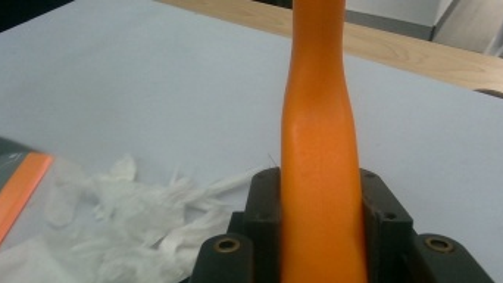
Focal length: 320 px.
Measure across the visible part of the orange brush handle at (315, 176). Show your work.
Actual size ≈ 2.1 cm
Edge pixels: (283, 176), (358, 176)
Size in the image = 358 - 283 = 75 px
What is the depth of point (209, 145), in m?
0.249
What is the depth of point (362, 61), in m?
0.311
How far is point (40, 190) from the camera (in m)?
0.229
